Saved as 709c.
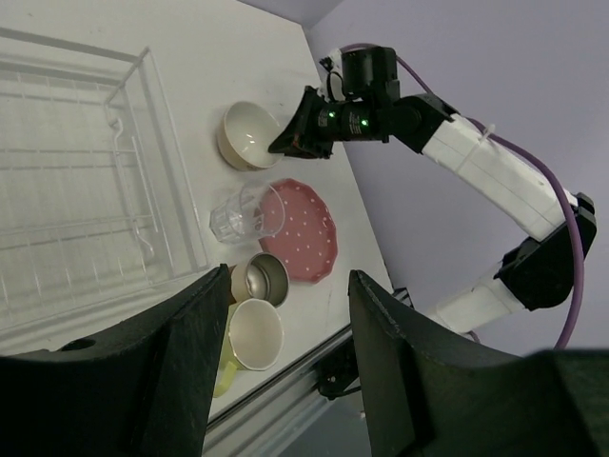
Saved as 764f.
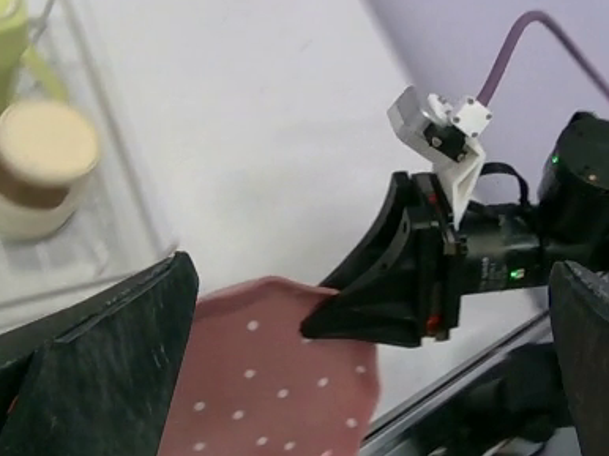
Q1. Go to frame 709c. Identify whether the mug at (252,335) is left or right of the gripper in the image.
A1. Looks like left.

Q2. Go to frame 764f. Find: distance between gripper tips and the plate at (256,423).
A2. roughly 317mm

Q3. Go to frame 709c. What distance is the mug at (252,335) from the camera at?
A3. 473mm, roughly.

